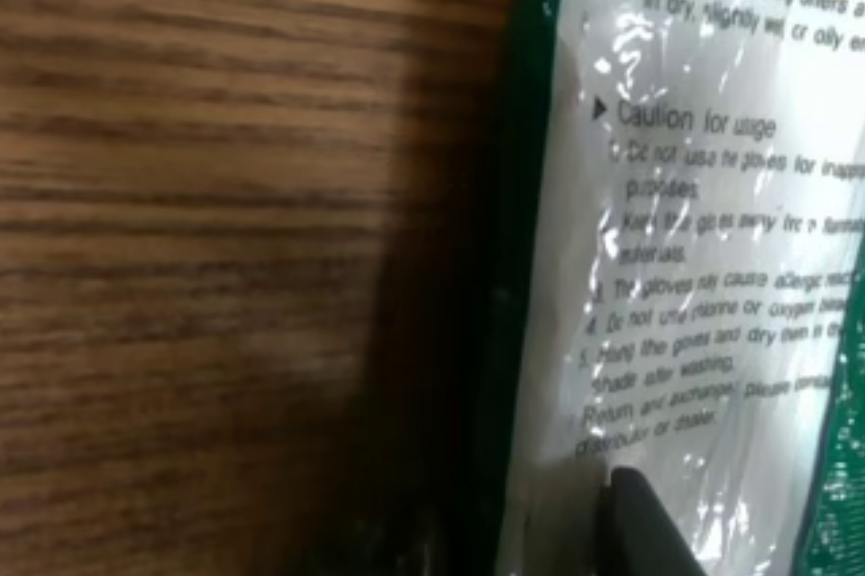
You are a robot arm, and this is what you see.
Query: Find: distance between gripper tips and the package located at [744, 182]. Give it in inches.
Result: I estimate 1.8 inches.
